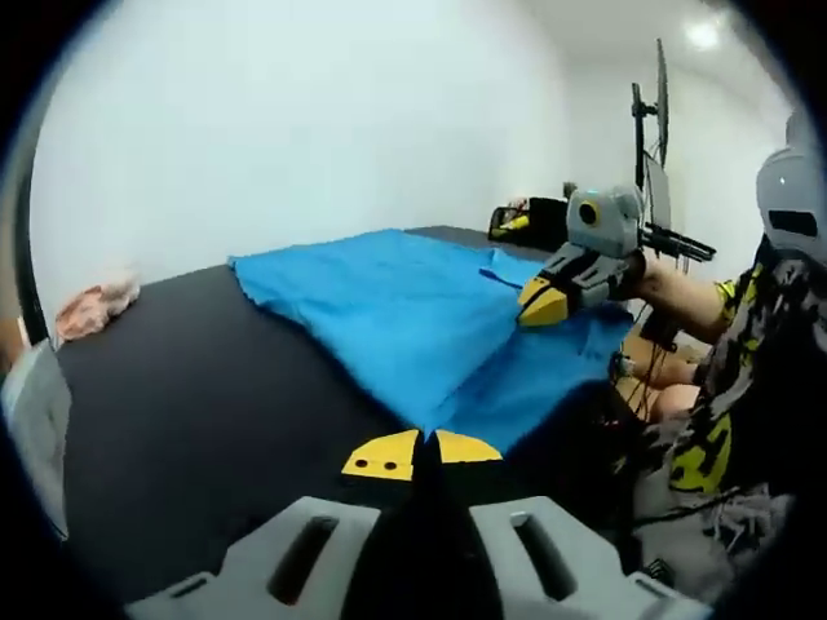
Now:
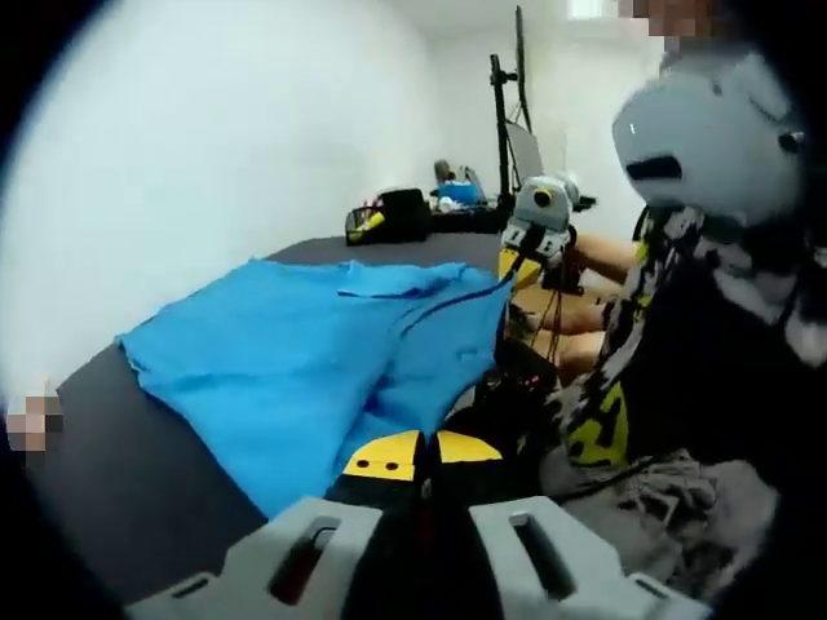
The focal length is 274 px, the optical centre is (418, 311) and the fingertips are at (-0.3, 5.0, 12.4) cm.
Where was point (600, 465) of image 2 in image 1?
[694, 491]
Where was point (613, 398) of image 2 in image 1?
[720, 430]
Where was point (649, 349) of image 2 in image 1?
[756, 388]
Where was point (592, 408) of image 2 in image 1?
[699, 437]
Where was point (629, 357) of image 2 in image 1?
[737, 398]
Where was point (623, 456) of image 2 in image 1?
[717, 485]
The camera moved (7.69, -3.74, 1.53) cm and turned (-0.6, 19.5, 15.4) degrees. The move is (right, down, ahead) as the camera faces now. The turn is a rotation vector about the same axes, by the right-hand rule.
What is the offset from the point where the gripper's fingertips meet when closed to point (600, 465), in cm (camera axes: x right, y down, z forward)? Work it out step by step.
In image 1: (694, 491)
Lens distortion: noticeable, but triangulation still works here
With the camera's turn undone = (694, 491) rotated by (0.6, -19.5, -15.4) degrees = (575, 396)
Disparity in y = 396 − 465 = -69 px
Pixels from centre = 396 − 311 = 85 px
Depth = (focal length × move down − pixels from centre × move ahead) ÷ disparity = (274 × (-3.74) − 85 × 1.53) ÷ (-69) = (-1024.76 − 130.05) ÷ (-69) = -1154.81 ÷ (-69) = 16.7 cm
Right of the camera ≈ 15.5 cm
Down from the camera ≈ 13.1 cm
Offset = (right, down, depth) − fingertips = (15.5, 13.1, 16.7) − (-0.3, 5.0, 12.4) = (15.8, 8.1, 4.3) cm
Between the fingers? no
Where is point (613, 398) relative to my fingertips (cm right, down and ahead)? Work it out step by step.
In image 1: (720, 430)
Lens distortion: too large to triangulate
Estimated depth ≈ 18.3 cm
Right of the camera ≈ 16.8 cm
Down from the camera ≈ 7.5 cm
Offset = (right, down, depth) − fingertips = (16.8, 7.5, 18.3) − (-0.3, 5.0, 12.4) = (17.1, 2.5, 5.9) cm
Between the fingers? no
